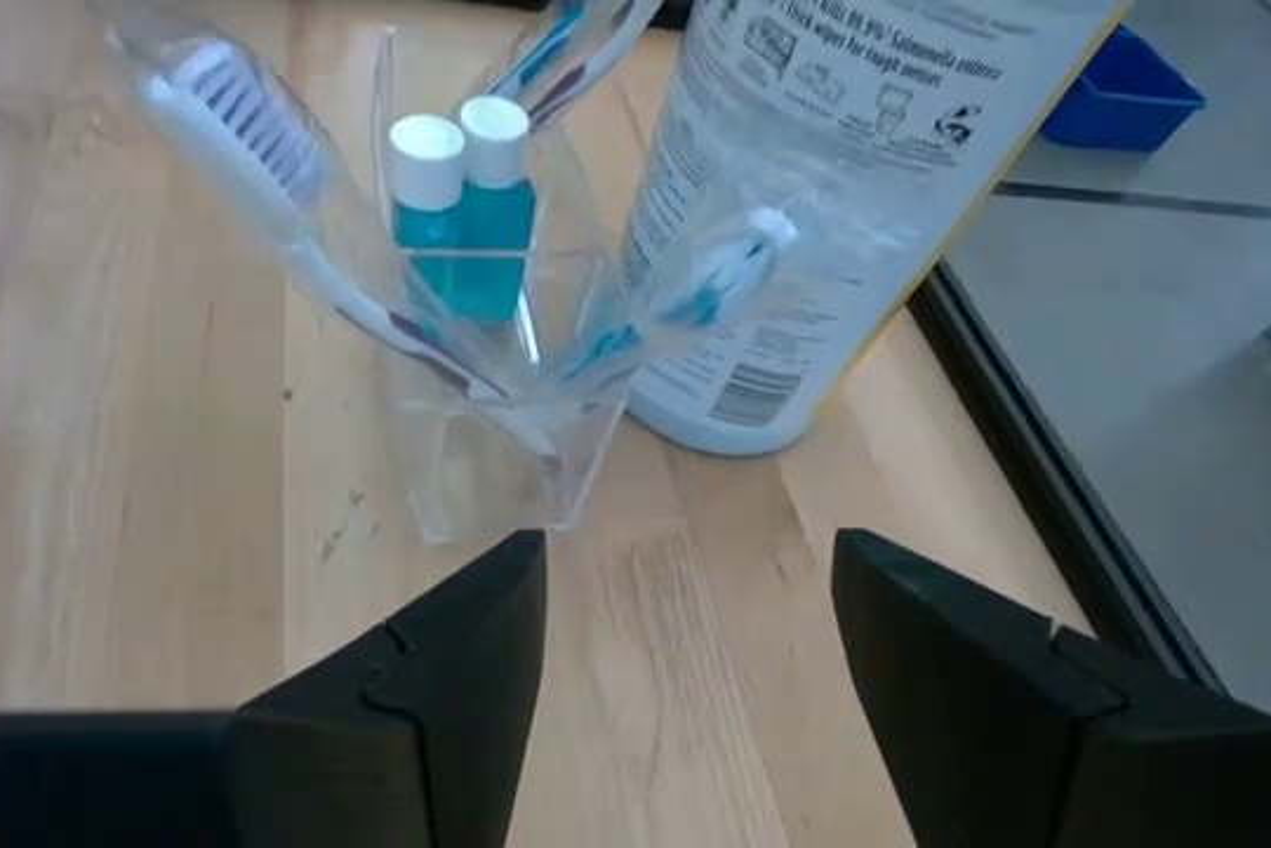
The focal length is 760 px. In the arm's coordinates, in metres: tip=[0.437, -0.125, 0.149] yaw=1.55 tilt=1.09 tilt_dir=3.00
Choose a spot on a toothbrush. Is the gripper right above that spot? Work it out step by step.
Toothbrush: pixel (222, 107)
Spot straight below the gripper: (536, 819)
Offset right in the picture ≈ -0.077 m
Offset up in the picture ≈ 0.052 m
Picture right, in the arm's axes = (cos(yaw), sin(yaw)) = (cos(1.55), sin(1.55)) = (0.021, 1.000)
Picture up, in the arm's axes = (-sin(yaw), cos(yaw)) = (-1.000, 0.021)
Move = offset right × picture right + offset up × picture up = -0.077 × (0.021, 1.000) + 0.052 × (-1.000, 0.021) = (-0.054, -0.076) m
New position = tip + move = (0.437, -0.125) + (-0.054, -0.076) = (0.383, -0.201) m
Distance to move = √((-0.054)² + (-0.076)²) = 0.093 m
Lined up (within 0.02 m)? 0.093 ≥ 0.02, so no
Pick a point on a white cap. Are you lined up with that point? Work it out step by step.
White cap: pixel (427, 140)
Spot straight below the gripper: (536, 819)
Offset right in the picture ≈ -0.061 m
Offset up in the picture ≈ 0.156 m
Picture right, in the arm's axes = (cos(yaw), sin(yaw)) = (cos(1.55), sin(1.55)) = (0.021, 1.000)
Picture up, in the arm's axes = (-sin(yaw), cos(yaw)) = (-1.000, 0.021)
Move = offset right × picture right + offset up × picture up = -0.061 × (0.021, 1.000) + 0.156 × (-1.000, 0.021) = (-0.157, -0.058) m
New position = tip + move = (0.437, -0.125) + (-0.157, -0.058) = (0.280, -0.183) m
Distance to move = √((-0.157)² + (-0.058)²) = 0.167 m
Lined up (within 0.02 m)? 0.167 ≥ 0.02, so no
